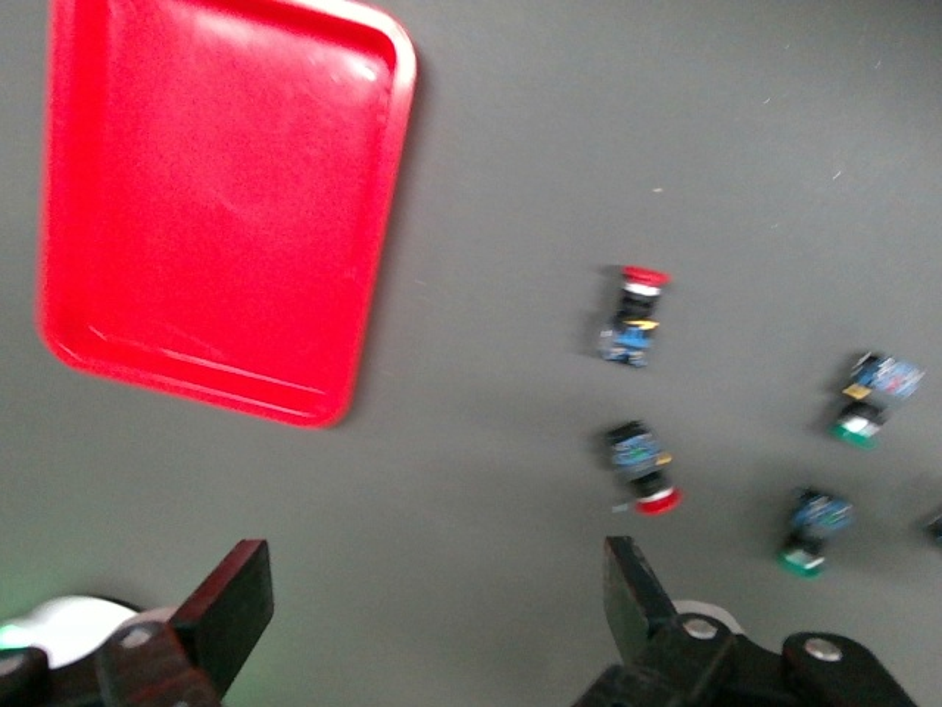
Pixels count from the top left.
Input: How far do I need to slide sideways to line up with the tray near (227, 133) (inches)?
Output: Relative to the jaws, the side-to-side position of the tray near (227, 133) is 7.5 in left.
Input: Forward distance along the approach axis, fingertips to the tray near (227, 133) (inches)?
Output: The along-axis distance from the fingertips to the tray near (227, 133) works out to 12.3 in.
Input: End effector frame, image vertical: up or down toward the tray near (227, 133)?
Output: In the wrist camera image, pointing straight at the tray near (227, 133) requires the gripper to move up.
